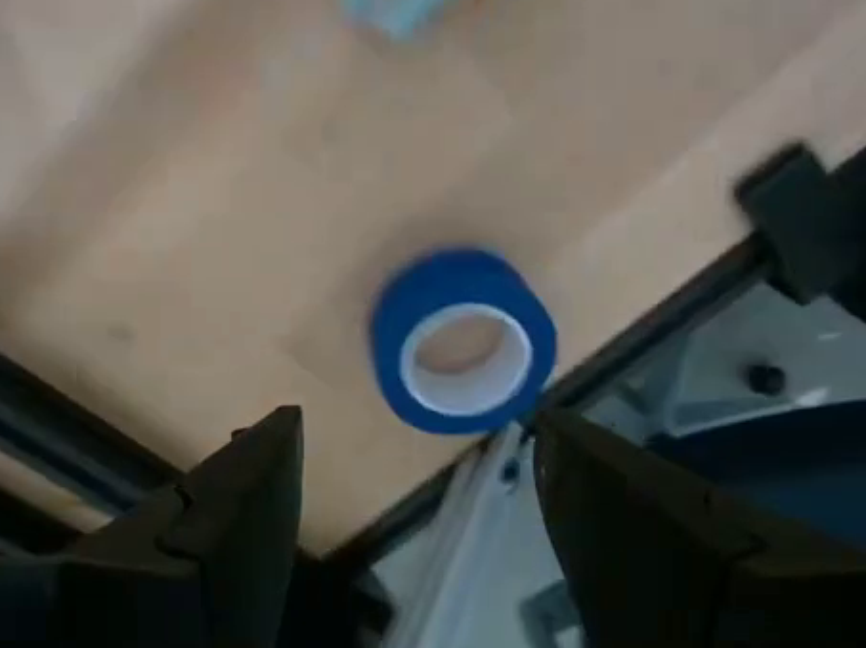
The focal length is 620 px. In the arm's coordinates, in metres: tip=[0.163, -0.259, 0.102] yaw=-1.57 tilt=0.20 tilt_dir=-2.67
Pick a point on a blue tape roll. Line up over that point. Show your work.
Blue tape roll: pixel (459, 283)
Where the gripper would land: (358, 209)
Offset right in the image ≈ 0.030 m
Offset up in the image ≈ -0.018 m
Image right, in the arm's axes = (cos(yaw), sin(yaw)) = (cos(-1.57), sin(-1.57)) = (0.001, -1.000)
Image up, in the arm's axes = (-sin(yaw), cos(yaw)) = (1.000, 0.001)
Move = offset right * image right + offset up * image up = 0.030 * (0.001, -1.000) + (-0.018) * (1.000, 0.001) = (-0.018, -0.030) m
New position = tip + move = (0.163, -0.259) + (-0.018, -0.030) = (0.145, -0.289) m
Length of the move = sqrt((-0.018)^2 + (-0.030)^2) = 0.035 m
Lined up before the move (within 0.02 m)? 0.035 >= 0.02, so no
